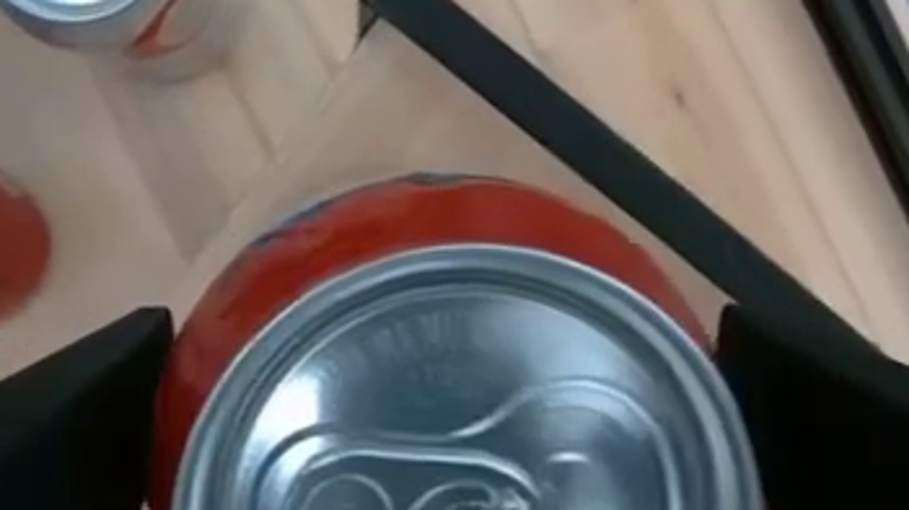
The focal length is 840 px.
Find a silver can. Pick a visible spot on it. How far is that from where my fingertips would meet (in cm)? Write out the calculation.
Where the fingertips would meet: pixel (457, 334), depth ≈ 10.9 cm
Silver can: pixel (467, 480), depth ≈ 7.8 cm
Ahead = object depth − fingertip depth = 7.8 − 10.9 = -3.1 cm
Right of the fingertips ≈ -0.2 cm
Down from the fingertips ≈ 0.8 cm
Distance = √(ahead² + right² + down²) = √((-3.1)² + (-0.2)² + 0.8²) = 3.2 cm
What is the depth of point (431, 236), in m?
0.085
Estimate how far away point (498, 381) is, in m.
0.079
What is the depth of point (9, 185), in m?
0.322
